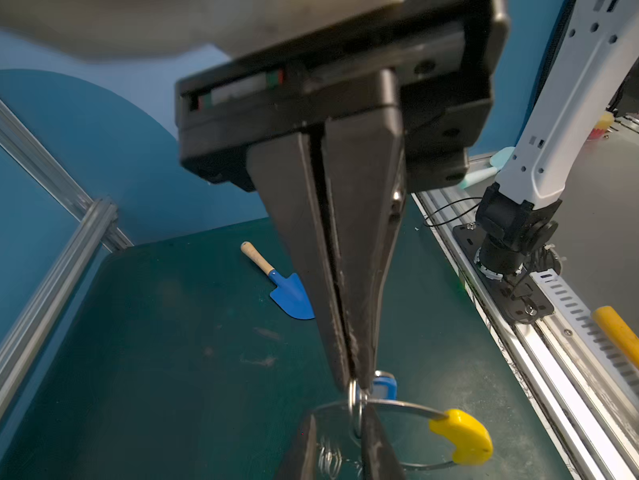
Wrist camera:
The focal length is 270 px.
### Where along the depth axis is the surface at column 391, row 148, counting from the camera in inches? Tell me briefly.
3 inches, roughly.

### What depth would a depth sensor at the camera report for the surface at column 86, row 264 in inches? Tell me briefly.
Approximately 21 inches.

### Compare the depth of the surface at column 61, row 454 and the surface at column 582, row 215. Which is farther? Answer in a sentence.
It would be the surface at column 582, row 215.

### what is distance of the surface at column 448, row 311 to the camera
[inches] Tell me briefly.
Depth: 16 inches.

### Give me the depth of the surface at column 318, row 183. [inches] Tell me briefly.
Roughly 4 inches from the viewpoint.

